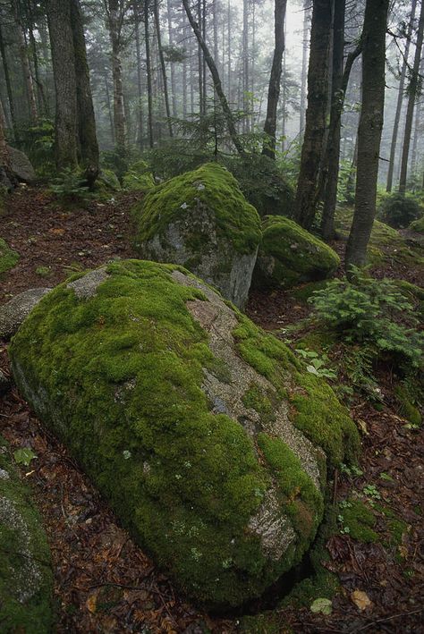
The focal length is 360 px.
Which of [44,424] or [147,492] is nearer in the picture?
[147,492]

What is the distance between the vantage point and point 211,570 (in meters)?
2.25

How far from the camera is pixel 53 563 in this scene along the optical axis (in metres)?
2.41

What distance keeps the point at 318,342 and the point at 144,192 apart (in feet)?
24.2

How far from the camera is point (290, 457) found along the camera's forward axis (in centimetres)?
286

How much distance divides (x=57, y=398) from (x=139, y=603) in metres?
1.61

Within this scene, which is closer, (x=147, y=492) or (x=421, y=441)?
(x=147, y=492)

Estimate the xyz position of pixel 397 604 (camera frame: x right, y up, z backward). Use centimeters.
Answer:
(122, -189, -234)

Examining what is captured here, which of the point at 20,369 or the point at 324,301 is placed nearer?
the point at 20,369

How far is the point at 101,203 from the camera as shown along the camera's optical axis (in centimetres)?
938

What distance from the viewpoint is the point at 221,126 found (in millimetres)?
9500

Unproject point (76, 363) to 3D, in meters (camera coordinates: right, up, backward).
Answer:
(-1.15, -0.39, -3.02)

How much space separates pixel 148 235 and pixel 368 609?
611 centimetres

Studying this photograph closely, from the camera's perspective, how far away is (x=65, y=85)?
950 centimetres

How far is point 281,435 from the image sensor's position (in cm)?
307

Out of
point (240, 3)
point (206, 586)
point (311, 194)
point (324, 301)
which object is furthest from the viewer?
point (240, 3)

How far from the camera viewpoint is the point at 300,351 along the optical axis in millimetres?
4949

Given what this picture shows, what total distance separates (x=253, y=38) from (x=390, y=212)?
1635 inches

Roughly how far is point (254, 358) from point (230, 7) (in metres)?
61.0

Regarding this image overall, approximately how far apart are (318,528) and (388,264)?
362 inches

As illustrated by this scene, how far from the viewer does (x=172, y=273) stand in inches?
173

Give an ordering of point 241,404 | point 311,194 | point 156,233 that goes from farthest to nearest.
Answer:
point 311,194 > point 156,233 > point 241,404

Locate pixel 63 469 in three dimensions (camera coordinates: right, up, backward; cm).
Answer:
(-126, -129, -301)
